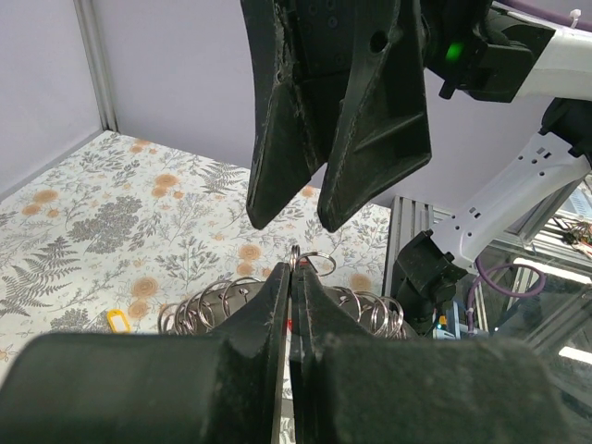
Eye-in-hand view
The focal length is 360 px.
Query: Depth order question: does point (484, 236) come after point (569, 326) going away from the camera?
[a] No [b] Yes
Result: [a]
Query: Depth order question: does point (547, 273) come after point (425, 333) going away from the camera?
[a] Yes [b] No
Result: [a]
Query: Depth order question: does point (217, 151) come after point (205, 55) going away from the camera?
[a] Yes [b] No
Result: [a]
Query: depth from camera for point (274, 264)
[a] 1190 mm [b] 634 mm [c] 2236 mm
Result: [b]
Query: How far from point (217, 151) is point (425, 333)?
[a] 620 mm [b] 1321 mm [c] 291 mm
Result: [a]
